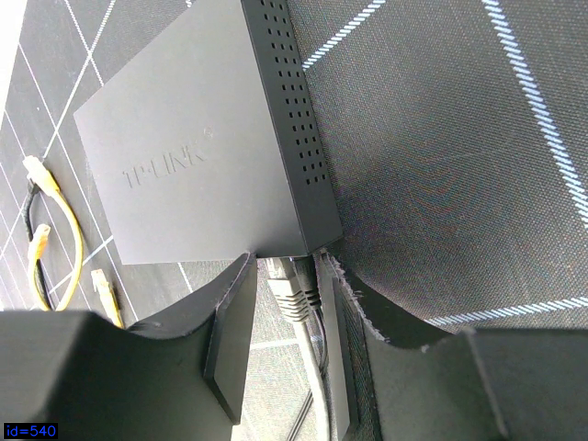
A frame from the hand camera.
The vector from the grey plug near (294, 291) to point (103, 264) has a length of 243 mm.
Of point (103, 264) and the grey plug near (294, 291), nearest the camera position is the grey plug near (294, 291).
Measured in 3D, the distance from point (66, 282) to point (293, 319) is 361 mm.
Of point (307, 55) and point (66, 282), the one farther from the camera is point (66, 282).
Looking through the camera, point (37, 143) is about 348 mm away.
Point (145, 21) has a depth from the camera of 192 mm.
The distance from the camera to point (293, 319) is 156 mm.
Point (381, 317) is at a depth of 84 mm.
